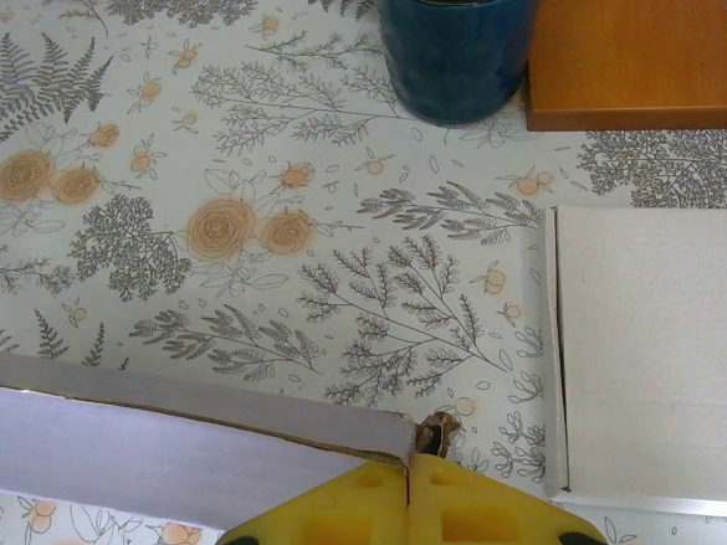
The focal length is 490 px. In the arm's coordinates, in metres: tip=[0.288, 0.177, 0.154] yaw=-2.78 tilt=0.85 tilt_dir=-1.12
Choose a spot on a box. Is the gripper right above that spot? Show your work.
Box: pixel (669, 325)
Where the gripper would land: (436, 496)
Error right in the image: about 0.105 m
Error up in the image: about 0.066 m
Image right, in the arm's axes = (cos(yaw), sin(yaw)) = (cos(-2.78), sin(-2.78)) = (-0.935, -0.354)
Image up, in the arm's axes = (-sin(yaw), cos(yaw)) = (0.354, -0.935)
Move = error right * image right + error up * image up = 0.105 * (-0.935, -0.354) + 0.066 * (0.354, -0.935) = (-0.075, -0.099) m
New position = tip + move = (0.288, 0.177) + (-0.075, -0.099) = (0.213, 0.078) m
Length of the move = sqrt((-0.075)^2 + (-0.099)^2) = 0.124 m
Lined up (within 0.02 m)? 0.124 >= 0.02, so no
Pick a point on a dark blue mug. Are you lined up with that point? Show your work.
Dark blue mug: pixel (456, 55)
Where the gripper would land: (436, 496)
Error right in the image: about 0.022 m
Error up in the image: about 0.201 m
Image right, in the arm's axes = (cos(yaw), sin(yaw)) = (cos(-2.78), sin(-2.78)) = (-0.935, -0.354)
Image up, in the arm's axes = (-sin(yaw), cos(yaw)) = (0.354, -0.935)
Move = error right * image right + error up * image up = 0.022 * (-0.935, -0.354) + 0.201 * (0.354, -0.935) = (0.051, -0.196) m
New position = tip + move = (0.288, 0.177) + (0.051, -0.196) = (0.339, -0.019) m
Length of the move = sqrt(0.051^2 + (-0.196)^2) = 0.203 m
Lined up (within 0.02 m)? 0.203 >= 0.02, so no
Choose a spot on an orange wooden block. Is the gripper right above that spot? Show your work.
Orange wooden block: pixel (634, 65)
Where the gripper would land: (436, 496)
Error right in the image: about 0.126 m
Error up in the image: about 0.228 m
Image right, in the arm's axes = (cos(yaw), sin(yaw)) = (cos(-2.78), sin(-2.78)) = (-0.935, -0.354)
Image up, in the arm's axes = (-sin(yaw), cos(yaw)) = (0.354, -0.935)
Move = error right * image right + error up * image up = 0.126 * (-0.935, -0.354) + 0.228 * (0.354, -0.935) = (-0.037, -0.258) m
New position = tip + move = (0.288, 0.177) + (-0.037, -0.258) = (0.251, -0.081) m
Length of the move = sqrt((-0.037)^2 + (-0.258)^2) = 0.261 m
Lined up (within 0.02 m)? 0.261 >= 0.02, so no
